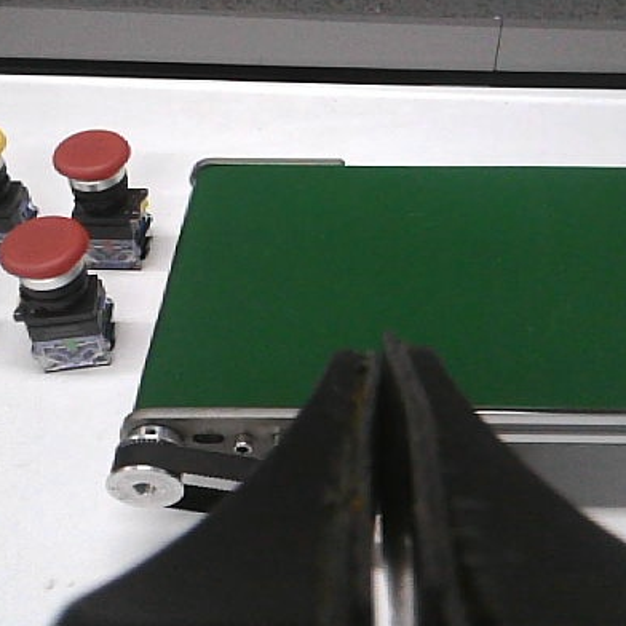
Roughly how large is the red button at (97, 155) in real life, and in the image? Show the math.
Physical size ≈ 3.8 cm
Endpoints: (53, 155), (130, 155)
Size in the image = 130 - 53 = 77 px
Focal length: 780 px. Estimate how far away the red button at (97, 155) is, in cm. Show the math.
Distance = focal length × physical size / size in the image = 780 × 3.8 / 77 = 38.5 cm
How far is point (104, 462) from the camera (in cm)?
35.6
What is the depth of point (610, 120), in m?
0.562
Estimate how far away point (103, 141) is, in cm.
41.1
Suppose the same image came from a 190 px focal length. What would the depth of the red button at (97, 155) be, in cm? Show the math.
Distance = focal length × physical size / size in the image = 190 × 3.8 / 77 = 9.4 cm
